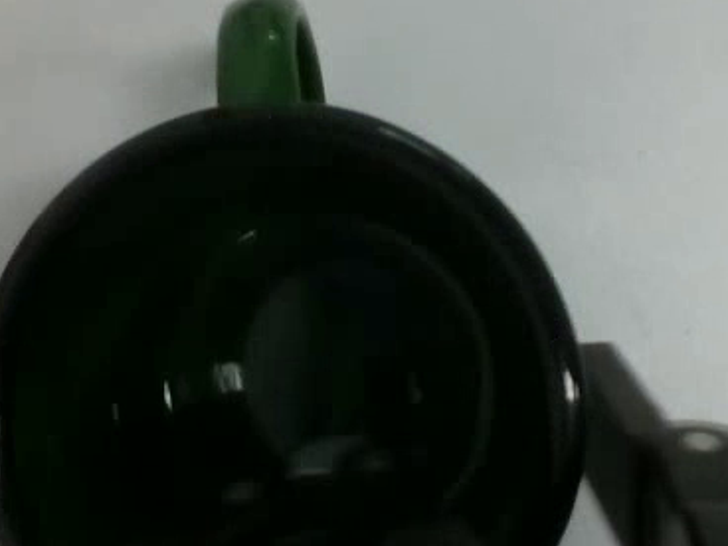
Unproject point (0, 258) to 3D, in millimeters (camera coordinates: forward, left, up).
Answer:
(253, 78, 3)

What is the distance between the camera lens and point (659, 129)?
244mm

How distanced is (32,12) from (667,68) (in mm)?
133

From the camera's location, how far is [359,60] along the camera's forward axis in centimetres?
24.9

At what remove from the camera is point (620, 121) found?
0.803 ft

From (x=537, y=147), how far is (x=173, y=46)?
79mm

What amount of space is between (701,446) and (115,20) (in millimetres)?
158

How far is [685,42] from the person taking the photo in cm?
24.4

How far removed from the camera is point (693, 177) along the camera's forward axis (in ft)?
0.799

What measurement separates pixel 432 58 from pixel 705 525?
0.145 metres

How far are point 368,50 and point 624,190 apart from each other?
0.195 ft

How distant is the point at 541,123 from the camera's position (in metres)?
0.246

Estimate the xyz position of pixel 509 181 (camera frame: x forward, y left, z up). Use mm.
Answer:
(246, -30, 19)

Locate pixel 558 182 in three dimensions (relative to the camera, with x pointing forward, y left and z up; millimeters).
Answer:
(245, -39, 18)

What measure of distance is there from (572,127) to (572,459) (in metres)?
0.089

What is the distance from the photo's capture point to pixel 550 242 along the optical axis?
0.805ft

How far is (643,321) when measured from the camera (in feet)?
0.799

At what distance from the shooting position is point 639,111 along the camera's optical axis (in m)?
0.245
